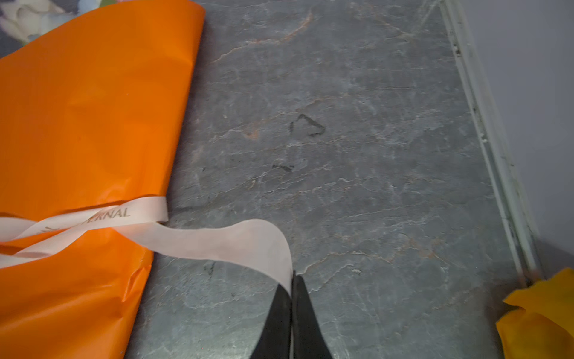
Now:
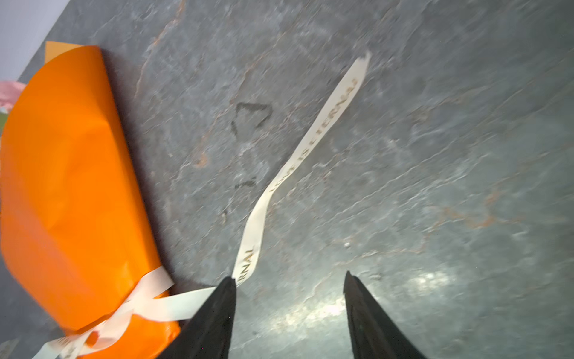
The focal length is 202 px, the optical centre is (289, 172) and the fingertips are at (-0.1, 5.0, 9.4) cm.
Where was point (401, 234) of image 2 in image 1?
[381, 246]
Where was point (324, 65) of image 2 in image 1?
[367, 125]
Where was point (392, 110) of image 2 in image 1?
[397, 169]
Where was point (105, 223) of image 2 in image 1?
[140, 132]
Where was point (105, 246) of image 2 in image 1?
[122, 152]
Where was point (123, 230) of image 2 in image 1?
[155, 148]
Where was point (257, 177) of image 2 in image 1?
[294, 167]
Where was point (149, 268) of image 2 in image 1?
[158, 192]
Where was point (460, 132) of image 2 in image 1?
[427, 199]
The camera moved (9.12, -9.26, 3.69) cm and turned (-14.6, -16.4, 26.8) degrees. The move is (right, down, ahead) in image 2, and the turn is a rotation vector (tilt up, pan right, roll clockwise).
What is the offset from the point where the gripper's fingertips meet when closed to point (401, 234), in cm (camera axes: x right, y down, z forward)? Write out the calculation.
Same point in image 1: (381, 246)
Lens distortion: small
Without the rotation = (381, 246) rotated by (14.6, 16.4, -26.8) degrees = (474, 131)
Disparity in y = 131 - 234 = -103 px
Pixels from centre = 131 - 172 = -41 px
Depth = (focal length × move down - pixels from centre × move ahead) / disparity = (202 × (-9.26) - (-41) × 3.69) / (-103) = (-1870.52 - (-151.29)) / (-103) = -1719.23 / (-103) = 16.7 cm
Right of the camera ≈ 9.2 cm
Down from the camera ≈ 4.8 cm
Offset = (right, down, depth) - fingertips = (9.2, 4.8, 16.7) - (-0.1, 5.0, 9.4) = (9.3, -0.2, 7.3) cm
If I closed now, would that point be between the fingertips? no
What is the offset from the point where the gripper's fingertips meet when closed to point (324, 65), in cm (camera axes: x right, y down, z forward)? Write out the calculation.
Same point in image 1: (367, 125)
Lens distortion: small
Without the rotation = (367, 125) rotated by (14.6, 16.4, -26.8) degrees = (403, -3)
Disparity in x = 403 - 324 = 79 px
Pixels from centre = 403 - 289 = 114 px
Depth = (focal length × move right - pixels from centre × move ahead) / disparity = (202 × 9.12 - 114 × 3.69) / 79 = (1842.24 - 420.66) / 79 = 1421.58 / 79 = 18.0 cm
Right of the camera ≈ 3.1 cm
Down from the camera ≈ -9.0 cm
Offset = (right, down, depth) - fingertips = (3.1, -9.0, 18.0) - (-0.1, 5.0, 9.4) = (3.2, -14.0, 8.6) cm
If I closed now, would that point be between the fingertips? no
